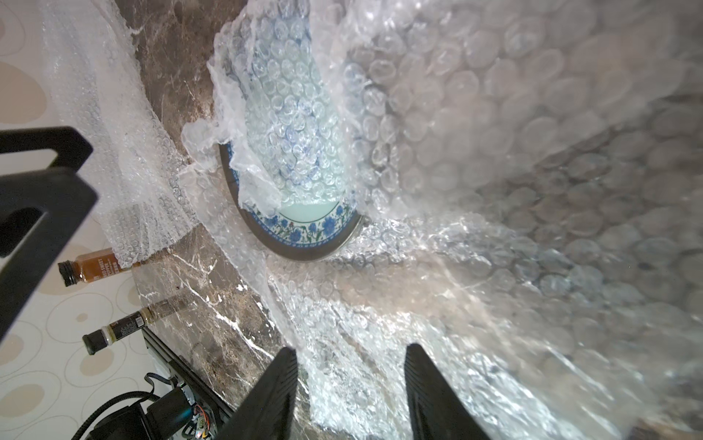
aim check on the bubble wrap at pixel (380, 304), tolerance 2 centimetres
no
What is the remaining forward travel for the fingers to reach the bubble wrap at pixel (380, 304)? (Unit: centimetres) Round it.
6 centimetres
